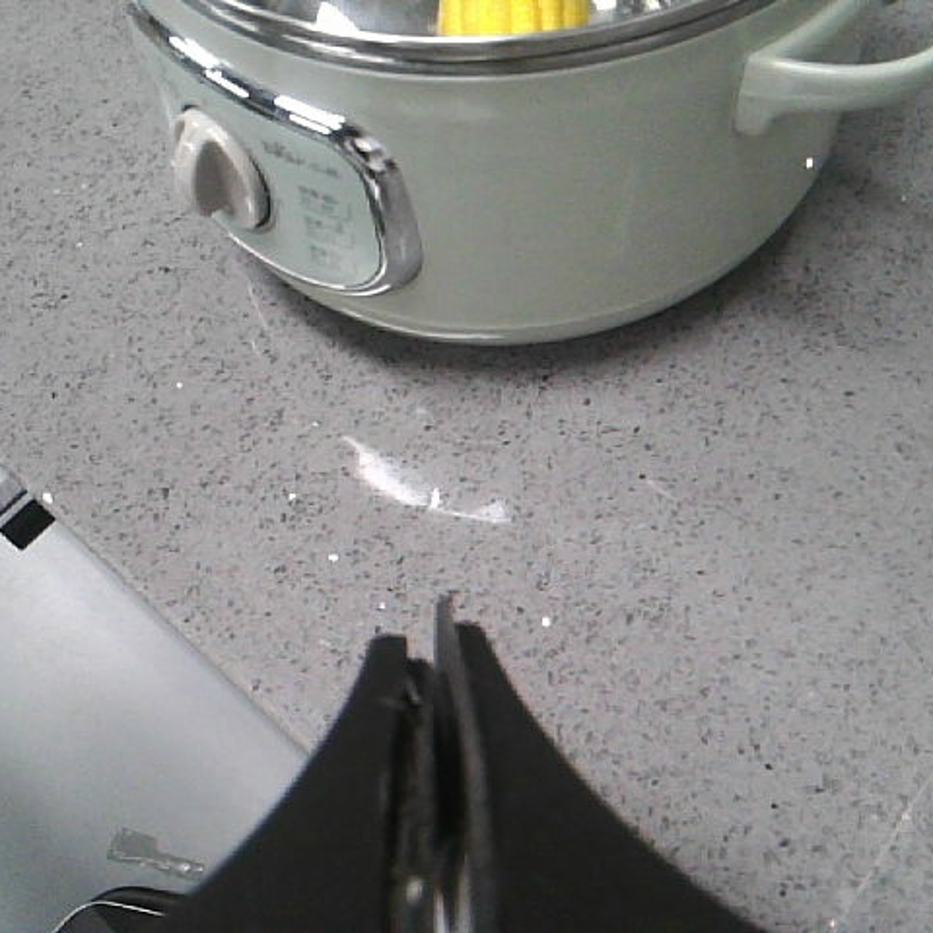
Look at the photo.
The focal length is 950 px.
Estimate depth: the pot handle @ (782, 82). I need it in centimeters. The depth is 24.6 cm.
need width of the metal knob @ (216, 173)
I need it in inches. The metal knob @ (216, 173): about 1.5 in.
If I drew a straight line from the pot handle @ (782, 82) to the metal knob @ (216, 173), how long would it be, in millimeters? It comes to 160 mm.
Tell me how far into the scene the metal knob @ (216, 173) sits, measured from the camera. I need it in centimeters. I'd estimate 29.0 cm.
